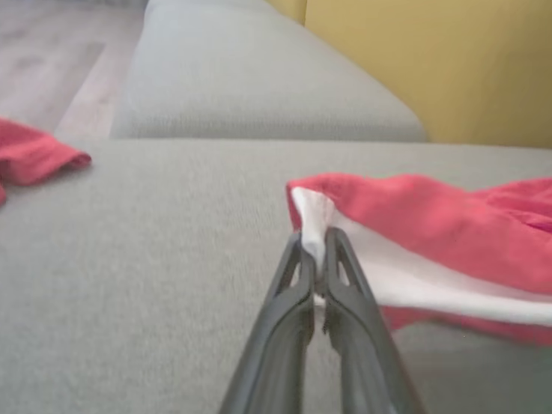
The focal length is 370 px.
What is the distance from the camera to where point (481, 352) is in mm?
211

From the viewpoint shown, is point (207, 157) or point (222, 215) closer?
point (222, 215)

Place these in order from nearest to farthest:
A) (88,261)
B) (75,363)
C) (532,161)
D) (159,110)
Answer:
(75,363) < (88,261) < (532,161) < (159,110)

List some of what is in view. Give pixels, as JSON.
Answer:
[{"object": "garment", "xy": [511, 236]}]

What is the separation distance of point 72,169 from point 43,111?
1.204m

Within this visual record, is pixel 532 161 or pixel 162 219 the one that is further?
pixel 532 161

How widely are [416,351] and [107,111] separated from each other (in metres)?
1.410

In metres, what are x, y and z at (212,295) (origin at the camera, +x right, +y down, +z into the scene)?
(-0.039, 0.055, 0.232)

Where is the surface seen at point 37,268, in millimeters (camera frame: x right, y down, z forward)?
(-148, 38, 241)

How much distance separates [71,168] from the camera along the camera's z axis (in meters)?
0.343

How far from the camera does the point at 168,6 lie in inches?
50.00

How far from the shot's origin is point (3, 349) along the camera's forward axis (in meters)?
0.197

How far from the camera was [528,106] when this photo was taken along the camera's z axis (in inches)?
24.06

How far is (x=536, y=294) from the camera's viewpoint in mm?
128

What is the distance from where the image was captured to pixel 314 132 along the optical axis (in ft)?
2.009

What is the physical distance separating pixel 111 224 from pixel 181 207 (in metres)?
0.052

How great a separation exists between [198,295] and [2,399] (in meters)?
0.102

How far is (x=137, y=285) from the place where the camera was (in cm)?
23.5
